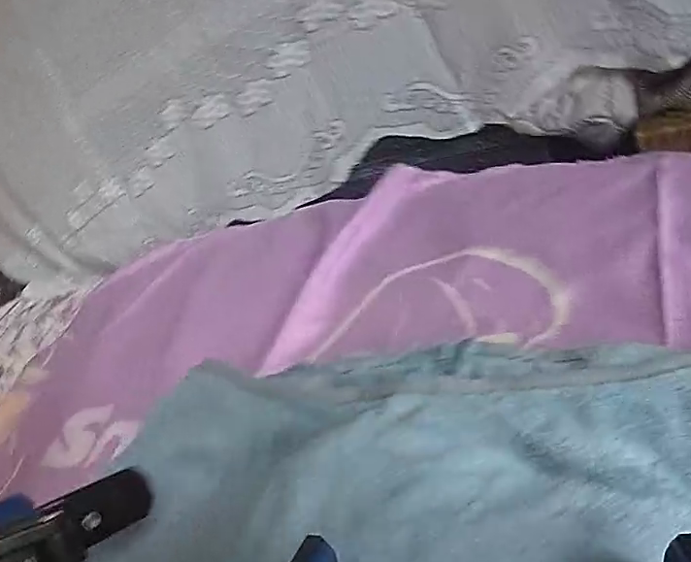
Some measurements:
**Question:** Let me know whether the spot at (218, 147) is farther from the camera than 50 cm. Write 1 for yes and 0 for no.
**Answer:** 1

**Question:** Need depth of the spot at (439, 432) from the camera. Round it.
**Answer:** Approx. 19 cm

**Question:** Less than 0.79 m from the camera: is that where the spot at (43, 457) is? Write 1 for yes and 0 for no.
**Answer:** 1

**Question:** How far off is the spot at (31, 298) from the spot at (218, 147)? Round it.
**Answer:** Approx. 55 cm

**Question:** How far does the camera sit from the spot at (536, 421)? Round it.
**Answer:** Approx. 17 cm

